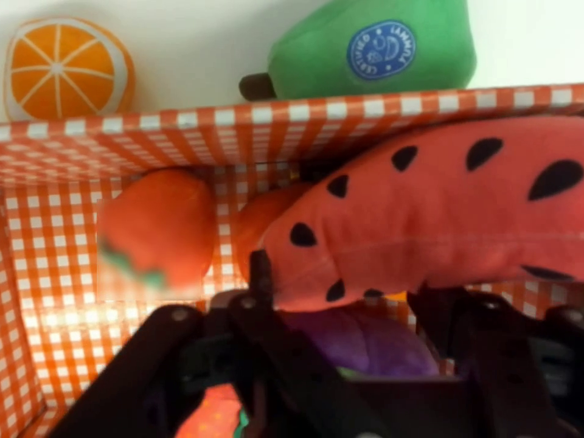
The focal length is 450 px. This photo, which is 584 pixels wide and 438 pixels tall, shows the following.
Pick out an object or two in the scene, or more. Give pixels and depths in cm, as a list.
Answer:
- purple plush [362, 344]: 19.4 cm

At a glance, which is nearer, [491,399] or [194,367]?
[491,399]

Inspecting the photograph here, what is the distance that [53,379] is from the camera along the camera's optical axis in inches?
9.66

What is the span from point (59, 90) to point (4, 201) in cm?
7.9

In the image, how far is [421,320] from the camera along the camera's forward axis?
156 millimetres

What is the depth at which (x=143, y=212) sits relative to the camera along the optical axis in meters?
0.181

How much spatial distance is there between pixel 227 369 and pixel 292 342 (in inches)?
1.15

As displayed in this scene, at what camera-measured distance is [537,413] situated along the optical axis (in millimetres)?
79

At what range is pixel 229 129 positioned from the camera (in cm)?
12.6

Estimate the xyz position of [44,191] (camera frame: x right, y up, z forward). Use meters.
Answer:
(-0.124, 0.014, 0.215)

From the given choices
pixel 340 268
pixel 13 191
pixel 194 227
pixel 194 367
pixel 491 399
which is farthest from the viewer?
pixel 13 191

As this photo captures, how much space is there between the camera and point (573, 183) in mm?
108

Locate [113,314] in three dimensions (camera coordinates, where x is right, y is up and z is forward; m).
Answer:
(-0.098, -0.053, 0.238)

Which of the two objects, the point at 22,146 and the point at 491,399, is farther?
the point at 22,146

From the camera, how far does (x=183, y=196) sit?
187mm

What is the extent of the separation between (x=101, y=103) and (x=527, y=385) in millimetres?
172

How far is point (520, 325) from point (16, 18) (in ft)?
0.783

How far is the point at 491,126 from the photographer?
122 mm
